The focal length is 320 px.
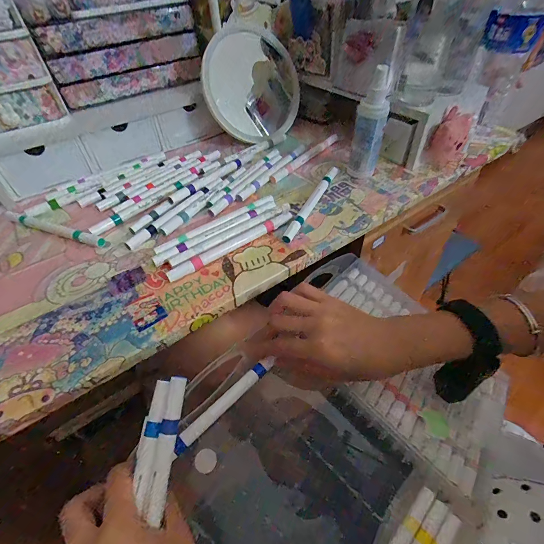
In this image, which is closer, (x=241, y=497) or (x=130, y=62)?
(x=241, y=497)

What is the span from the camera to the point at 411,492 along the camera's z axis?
290 millimetres

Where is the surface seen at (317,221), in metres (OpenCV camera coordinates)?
(0.057, -0.062, 0.391)

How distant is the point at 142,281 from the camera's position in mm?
338

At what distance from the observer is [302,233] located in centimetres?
37.5

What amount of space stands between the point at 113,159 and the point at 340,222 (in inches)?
14.66

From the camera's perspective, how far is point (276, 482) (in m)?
0.29

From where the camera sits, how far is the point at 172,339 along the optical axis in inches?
11.55

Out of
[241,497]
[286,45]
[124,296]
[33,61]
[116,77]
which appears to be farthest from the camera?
[286,45]

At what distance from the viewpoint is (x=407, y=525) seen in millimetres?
279

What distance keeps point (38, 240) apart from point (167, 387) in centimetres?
29.1

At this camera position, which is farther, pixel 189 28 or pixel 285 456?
pixel 189 28

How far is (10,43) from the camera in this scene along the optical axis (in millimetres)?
381

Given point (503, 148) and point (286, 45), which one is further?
point (286, 45)

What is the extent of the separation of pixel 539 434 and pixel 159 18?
0.79 m

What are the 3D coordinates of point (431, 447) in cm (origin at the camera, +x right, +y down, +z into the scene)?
(15.3, 16.8, 30.1)

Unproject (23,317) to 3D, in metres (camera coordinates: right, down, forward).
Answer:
(-0.246, 0.045, 0.315)

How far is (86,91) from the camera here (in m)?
0.47

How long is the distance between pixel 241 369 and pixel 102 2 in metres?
0.52

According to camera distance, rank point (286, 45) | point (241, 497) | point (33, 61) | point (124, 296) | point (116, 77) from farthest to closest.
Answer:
1. point (286, 45)
2. point (116, 77)
3. point (33, 61)
4. point (124, 296)
5. point (241, 497)

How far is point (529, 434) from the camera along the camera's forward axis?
41.1 centimetres

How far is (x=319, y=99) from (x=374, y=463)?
54.9 centimetres

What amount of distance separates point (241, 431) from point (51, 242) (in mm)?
319
